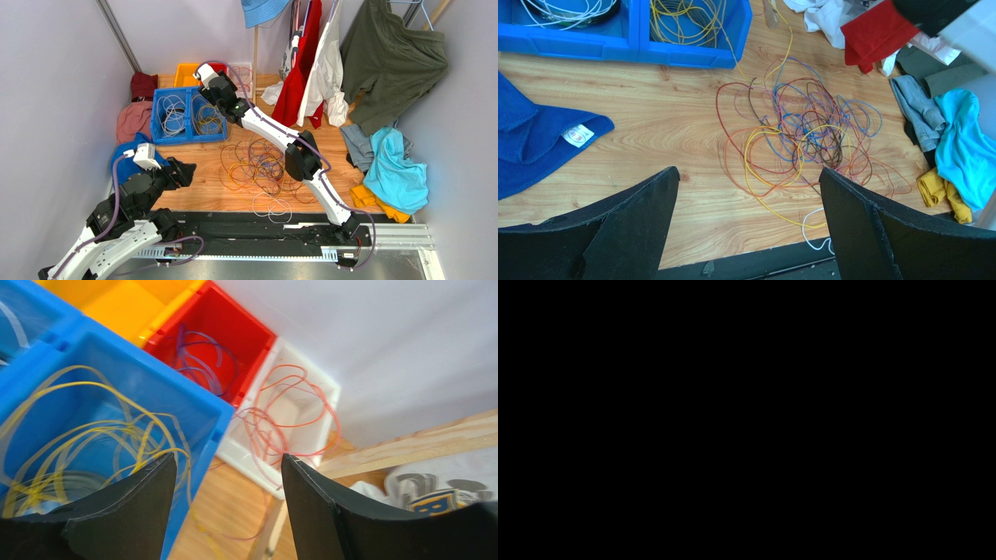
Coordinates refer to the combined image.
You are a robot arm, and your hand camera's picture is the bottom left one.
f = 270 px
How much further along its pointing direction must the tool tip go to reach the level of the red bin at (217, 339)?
Looks like 28.1cm.
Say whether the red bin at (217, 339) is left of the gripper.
Yes.
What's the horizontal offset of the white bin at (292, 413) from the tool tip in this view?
About 10.0cm right, I think.
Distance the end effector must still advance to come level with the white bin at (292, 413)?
21.0cm along the approach axis.
